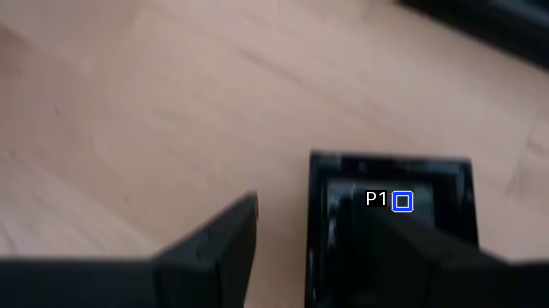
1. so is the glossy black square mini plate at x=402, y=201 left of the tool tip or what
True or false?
False
